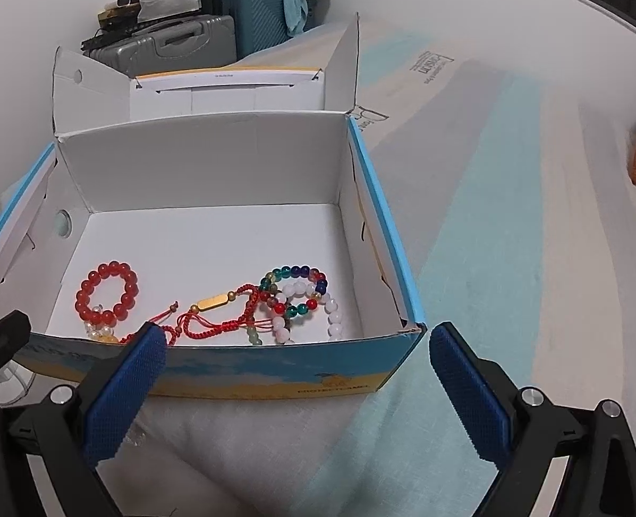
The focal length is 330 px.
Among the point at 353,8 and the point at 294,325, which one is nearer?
the point at 294,325

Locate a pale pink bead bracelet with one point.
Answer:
[330, 315]

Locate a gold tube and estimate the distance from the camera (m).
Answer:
[214,302], 0.288 m

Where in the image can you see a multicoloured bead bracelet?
[296, 286]

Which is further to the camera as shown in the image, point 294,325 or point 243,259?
point 243,259

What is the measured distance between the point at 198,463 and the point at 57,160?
34.0 centimetres

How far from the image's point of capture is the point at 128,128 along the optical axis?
0.906 feet

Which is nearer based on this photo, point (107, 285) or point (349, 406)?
point (349, 406)

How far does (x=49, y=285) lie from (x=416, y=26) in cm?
133.7

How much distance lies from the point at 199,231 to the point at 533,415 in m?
0.347

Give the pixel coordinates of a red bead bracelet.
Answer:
[107, 293]

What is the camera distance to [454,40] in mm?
939

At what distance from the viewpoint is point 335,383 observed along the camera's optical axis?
217 millimetres

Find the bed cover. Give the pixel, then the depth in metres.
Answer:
(532, 262), 0.347 metres

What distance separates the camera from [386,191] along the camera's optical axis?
417 millimetres

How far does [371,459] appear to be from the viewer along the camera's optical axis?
0.214 metres

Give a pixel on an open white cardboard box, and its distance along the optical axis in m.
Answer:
(208, 161), 0.324 m

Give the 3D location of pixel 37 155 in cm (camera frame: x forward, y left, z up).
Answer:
(67.7, 84.0, 29.5)

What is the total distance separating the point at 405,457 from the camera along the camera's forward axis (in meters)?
0.214

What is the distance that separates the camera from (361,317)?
11.43 inches

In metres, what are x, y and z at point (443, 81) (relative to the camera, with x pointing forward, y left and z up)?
(0.783, -0.366, 0.494)

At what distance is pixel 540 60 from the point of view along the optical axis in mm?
797

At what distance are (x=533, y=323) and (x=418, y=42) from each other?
106.8 cm
